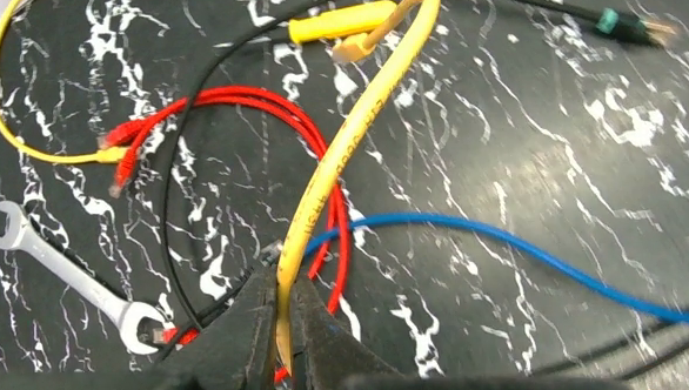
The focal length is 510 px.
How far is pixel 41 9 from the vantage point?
48.2cm

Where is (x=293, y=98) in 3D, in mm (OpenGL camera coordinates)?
(-41, 76, -405)

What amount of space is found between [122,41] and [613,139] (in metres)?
0.404

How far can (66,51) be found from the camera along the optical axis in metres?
0.467

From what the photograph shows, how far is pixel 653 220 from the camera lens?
1.104 ft

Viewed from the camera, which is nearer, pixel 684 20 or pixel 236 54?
pixel 684 20

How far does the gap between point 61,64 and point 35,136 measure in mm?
75

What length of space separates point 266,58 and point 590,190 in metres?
0.258

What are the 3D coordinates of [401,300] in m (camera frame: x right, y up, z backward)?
(0.040, -0.075, -0.365)

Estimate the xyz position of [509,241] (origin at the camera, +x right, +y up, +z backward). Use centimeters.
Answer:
(10.8, -3.1, -34.7)

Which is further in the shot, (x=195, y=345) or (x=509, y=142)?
(x=509, y=142)

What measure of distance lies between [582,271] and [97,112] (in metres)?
0.415

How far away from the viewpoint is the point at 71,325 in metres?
0.428

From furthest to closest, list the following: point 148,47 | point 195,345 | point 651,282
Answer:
point 148,47 → point 651,282 → point 195,345

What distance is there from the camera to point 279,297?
0.130 metres

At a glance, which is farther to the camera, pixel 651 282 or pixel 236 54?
pixel 236 54

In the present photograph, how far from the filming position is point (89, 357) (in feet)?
1.376

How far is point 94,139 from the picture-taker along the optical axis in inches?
17.56

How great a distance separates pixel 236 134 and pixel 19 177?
0.234m

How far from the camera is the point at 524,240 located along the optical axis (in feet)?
1.152

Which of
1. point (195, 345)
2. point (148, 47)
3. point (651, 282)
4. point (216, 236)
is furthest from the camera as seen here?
point (148, 47)

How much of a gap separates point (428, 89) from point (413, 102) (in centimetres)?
1.4

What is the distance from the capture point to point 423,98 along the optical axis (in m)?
0.381
